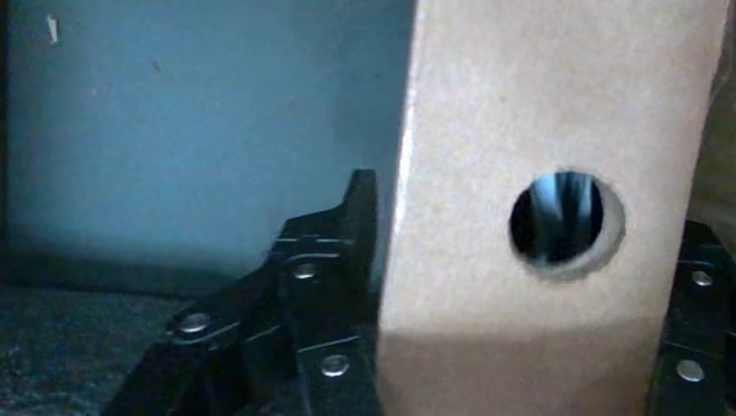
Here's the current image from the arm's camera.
[INFO] range to the point at (336, 384): 8.9 cm
[INFO] the point at (150, 16)/the point at (512, 359) farther from lens: the point at (150, 16)
[INFO] the point at (113, 137) depth value: 26.9 cm
[INFO] more remote of the point at (331, 240) and the point at (234, 21): the point at (234, 21)
[INFO] direct distance the point at (150, 16)–the point at (447, 114): 19.5 cm
